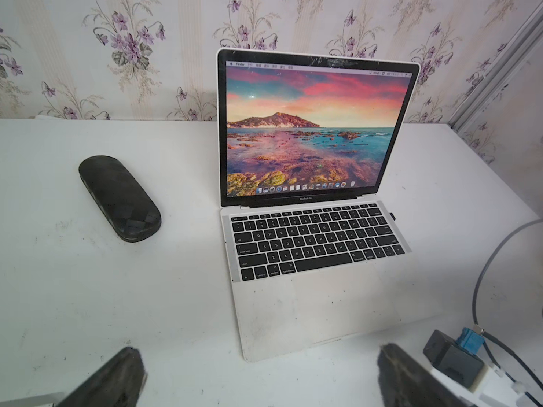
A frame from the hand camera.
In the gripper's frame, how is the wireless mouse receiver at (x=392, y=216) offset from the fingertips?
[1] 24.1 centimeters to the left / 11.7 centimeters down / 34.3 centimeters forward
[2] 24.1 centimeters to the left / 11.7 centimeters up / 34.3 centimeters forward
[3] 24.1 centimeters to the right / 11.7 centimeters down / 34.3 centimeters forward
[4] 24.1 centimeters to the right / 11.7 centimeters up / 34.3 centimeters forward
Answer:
[3]
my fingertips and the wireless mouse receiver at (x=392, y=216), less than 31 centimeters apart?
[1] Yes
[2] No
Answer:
[2]
